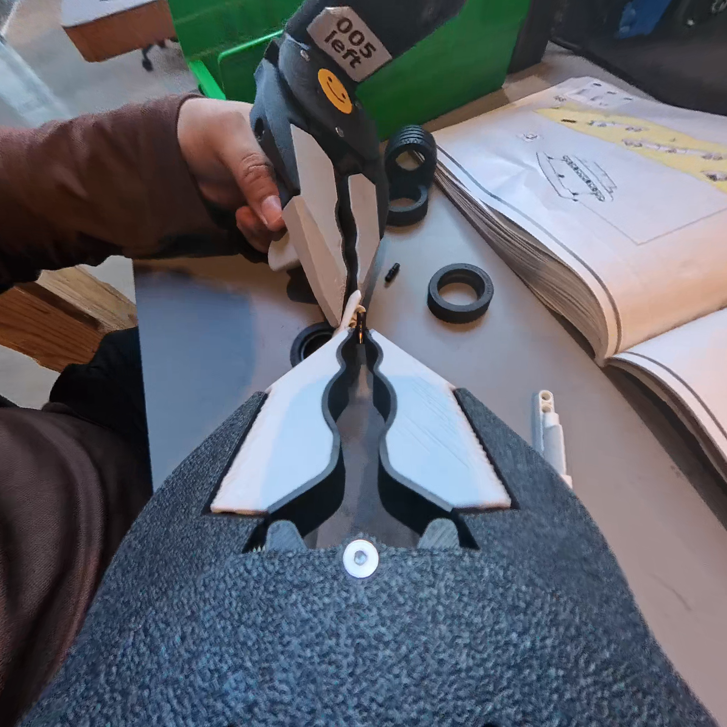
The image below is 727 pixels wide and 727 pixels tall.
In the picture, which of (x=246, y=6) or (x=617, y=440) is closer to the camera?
(x=617, y=440)

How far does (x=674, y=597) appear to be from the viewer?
0.135 meters

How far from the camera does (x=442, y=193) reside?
0.266m

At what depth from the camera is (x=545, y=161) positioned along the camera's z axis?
22.8 centimetres

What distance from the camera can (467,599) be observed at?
0.153 ft

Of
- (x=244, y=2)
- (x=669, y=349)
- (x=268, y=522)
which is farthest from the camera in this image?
(x=244, y=2)

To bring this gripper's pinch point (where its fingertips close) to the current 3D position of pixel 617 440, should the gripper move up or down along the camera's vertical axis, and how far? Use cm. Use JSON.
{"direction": "down", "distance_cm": 5.6}

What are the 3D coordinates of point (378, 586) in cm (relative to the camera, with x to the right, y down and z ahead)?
(0.2, 3.6, 4.9)

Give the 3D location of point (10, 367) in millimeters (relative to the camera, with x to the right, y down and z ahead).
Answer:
(-1313, 16, 1133)

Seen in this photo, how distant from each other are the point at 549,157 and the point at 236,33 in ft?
1.193

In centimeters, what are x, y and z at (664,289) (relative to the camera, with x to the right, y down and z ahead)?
(16.5, -4.1, 16.7)

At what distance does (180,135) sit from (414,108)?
22.1 cm

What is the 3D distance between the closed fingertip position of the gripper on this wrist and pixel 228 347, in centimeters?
12.3

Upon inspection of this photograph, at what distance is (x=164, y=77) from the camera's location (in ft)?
7.209

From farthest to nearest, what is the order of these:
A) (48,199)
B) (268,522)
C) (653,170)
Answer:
(48,199)
(653,170)
(268,522)

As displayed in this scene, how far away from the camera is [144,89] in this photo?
2.155 metres

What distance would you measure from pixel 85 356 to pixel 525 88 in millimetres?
1017

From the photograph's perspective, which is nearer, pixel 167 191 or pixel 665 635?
pixel 665 635

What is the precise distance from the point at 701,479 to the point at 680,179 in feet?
0.590

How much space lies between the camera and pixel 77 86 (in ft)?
7.610

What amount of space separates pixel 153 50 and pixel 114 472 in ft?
12.103

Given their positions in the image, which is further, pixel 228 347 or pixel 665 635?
pixel 228 347

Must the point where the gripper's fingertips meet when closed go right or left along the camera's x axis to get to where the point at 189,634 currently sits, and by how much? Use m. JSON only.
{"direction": "left", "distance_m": 0.024}

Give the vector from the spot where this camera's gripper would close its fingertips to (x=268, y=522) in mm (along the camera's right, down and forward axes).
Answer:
(-19, 46, -91)

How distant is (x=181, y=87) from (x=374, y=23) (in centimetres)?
286.8

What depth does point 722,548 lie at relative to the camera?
0.461ft

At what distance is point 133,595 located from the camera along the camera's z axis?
0.050 metres
